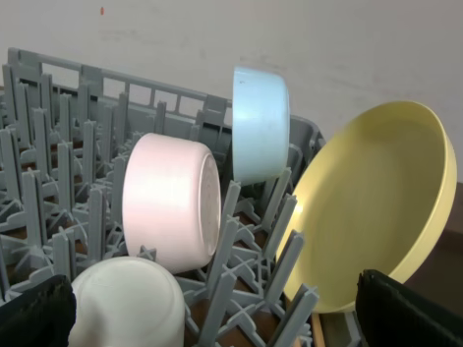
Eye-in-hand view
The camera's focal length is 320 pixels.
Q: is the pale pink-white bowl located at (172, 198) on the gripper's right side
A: nope
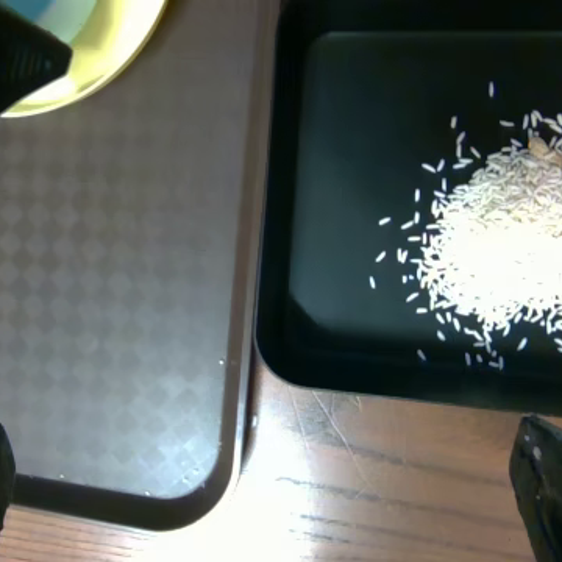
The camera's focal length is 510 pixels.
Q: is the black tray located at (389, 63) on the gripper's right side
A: yep
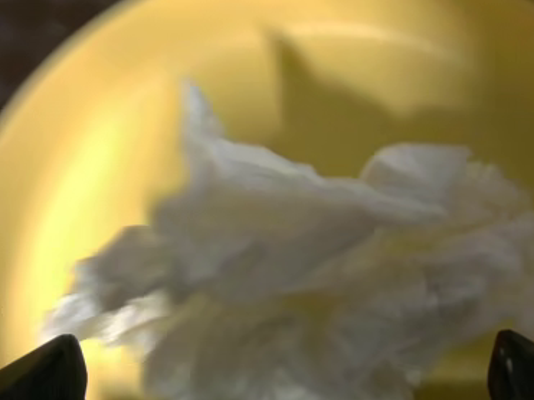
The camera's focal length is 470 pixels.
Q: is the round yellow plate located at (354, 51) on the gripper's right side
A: yep
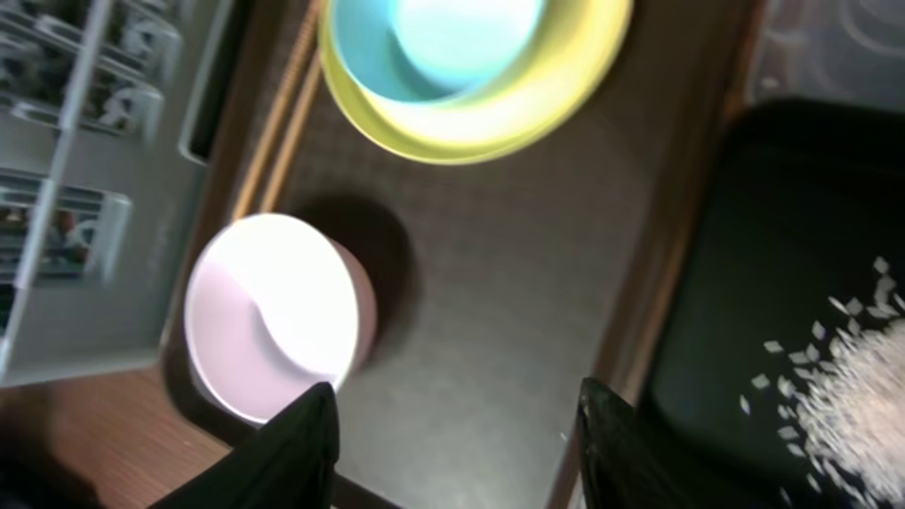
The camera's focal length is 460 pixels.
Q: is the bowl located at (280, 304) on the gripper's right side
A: nope
